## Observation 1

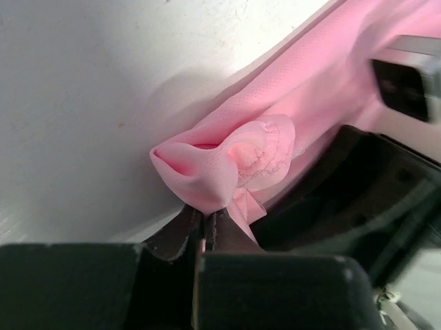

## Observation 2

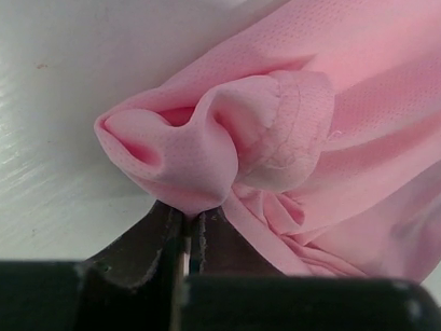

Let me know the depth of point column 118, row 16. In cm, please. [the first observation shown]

8.1 cm

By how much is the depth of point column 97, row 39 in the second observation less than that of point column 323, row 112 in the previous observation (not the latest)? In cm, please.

6.8 cm

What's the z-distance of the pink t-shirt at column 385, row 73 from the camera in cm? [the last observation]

14.8 cm

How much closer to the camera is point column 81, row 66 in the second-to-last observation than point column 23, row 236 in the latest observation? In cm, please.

6.0 cm

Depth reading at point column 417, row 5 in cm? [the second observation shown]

13.1 cm

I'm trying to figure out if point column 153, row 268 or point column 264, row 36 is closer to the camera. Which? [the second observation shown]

point column 153, row 268

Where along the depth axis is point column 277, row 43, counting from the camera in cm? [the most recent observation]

11.9 cm

